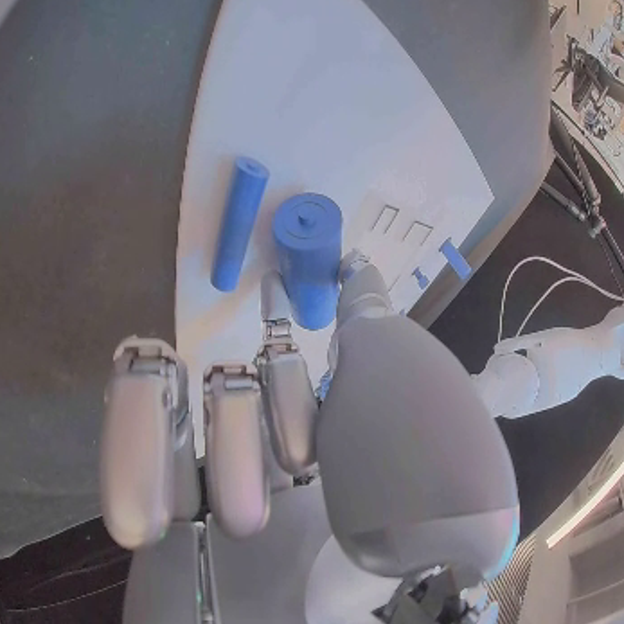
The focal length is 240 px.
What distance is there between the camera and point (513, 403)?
0.283 m

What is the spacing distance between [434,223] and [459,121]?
0.095 meters

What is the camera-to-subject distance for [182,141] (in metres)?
0.076

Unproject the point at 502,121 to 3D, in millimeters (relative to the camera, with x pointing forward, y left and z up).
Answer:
(168, -184, 159)

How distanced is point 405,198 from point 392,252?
0.036m

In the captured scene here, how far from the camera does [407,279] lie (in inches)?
10.98

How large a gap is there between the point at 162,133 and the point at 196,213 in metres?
0.030

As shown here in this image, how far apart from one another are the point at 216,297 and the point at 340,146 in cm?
9.3

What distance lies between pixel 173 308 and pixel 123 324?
29 millimetres

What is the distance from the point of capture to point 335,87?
89 mm

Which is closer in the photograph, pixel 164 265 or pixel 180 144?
pixel 180 144

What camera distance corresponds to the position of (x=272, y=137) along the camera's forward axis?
0.301ft

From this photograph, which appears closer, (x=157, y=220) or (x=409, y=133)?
(x=157, y=220)

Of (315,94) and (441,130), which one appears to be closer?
(315,94)

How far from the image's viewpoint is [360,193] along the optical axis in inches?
5.59

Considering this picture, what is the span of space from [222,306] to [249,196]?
6.8cm

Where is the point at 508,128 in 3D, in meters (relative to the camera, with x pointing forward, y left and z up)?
(0.181, -0.205, 0.166)

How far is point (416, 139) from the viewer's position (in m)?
0.135

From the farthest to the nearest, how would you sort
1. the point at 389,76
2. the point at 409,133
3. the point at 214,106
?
the point at 409,133 > the point at 389,76 > the point at 214,106

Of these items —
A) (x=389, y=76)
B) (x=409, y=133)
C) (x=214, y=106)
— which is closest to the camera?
(x=214, y=106)

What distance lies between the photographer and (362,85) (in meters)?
0.094

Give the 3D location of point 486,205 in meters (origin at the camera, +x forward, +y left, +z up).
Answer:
(0.288, -0.252, 0.132)

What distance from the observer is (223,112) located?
7.5 centimetres
